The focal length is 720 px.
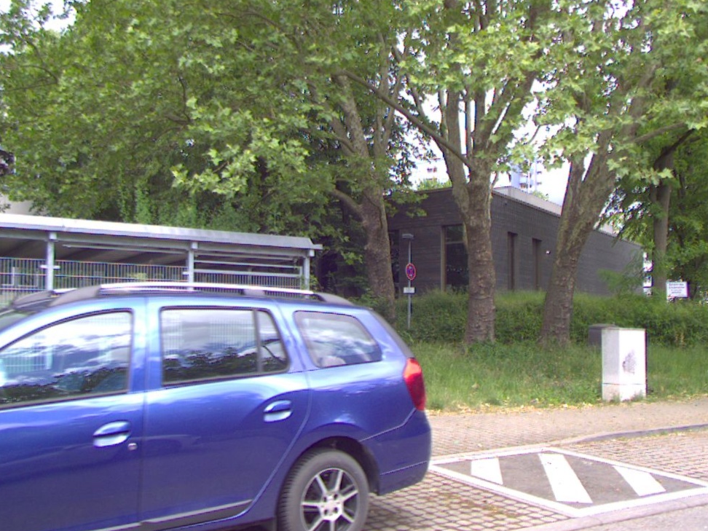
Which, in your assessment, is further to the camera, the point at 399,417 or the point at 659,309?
the point at 659,309

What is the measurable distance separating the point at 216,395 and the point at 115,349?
613 millimetres

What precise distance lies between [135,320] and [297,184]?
38.5 ft

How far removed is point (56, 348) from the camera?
4524mm

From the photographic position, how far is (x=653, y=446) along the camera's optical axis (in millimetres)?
7714

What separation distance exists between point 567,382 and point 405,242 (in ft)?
55.8

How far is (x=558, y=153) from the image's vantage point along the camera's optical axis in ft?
30.9

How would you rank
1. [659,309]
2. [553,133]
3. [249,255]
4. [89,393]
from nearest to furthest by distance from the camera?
1. [89,393]
2. [553,133]
3. [249,255]
4. [659,309]

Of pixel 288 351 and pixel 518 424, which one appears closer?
pixel 288 351

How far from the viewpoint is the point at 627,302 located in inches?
1033

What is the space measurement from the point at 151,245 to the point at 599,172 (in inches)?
454

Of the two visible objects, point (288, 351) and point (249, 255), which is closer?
point (288, 351)

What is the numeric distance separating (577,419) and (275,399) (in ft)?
19.9

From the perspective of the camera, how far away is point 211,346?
504cm

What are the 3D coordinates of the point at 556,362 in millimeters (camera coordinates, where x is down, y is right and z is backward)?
(1979, 4238, -15566)

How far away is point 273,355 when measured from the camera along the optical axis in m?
4.21

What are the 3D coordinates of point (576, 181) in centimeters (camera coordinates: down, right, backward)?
(-209, 582, -1973)

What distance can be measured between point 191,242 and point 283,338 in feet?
23.3

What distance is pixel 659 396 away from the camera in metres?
11.4

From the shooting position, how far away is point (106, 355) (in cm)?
385

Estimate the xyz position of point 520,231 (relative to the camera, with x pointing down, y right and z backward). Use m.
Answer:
(-1.64, 8.38, -37.76)

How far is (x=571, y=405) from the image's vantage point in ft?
33.8

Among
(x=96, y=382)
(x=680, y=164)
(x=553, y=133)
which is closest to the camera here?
(x=96, y=382)
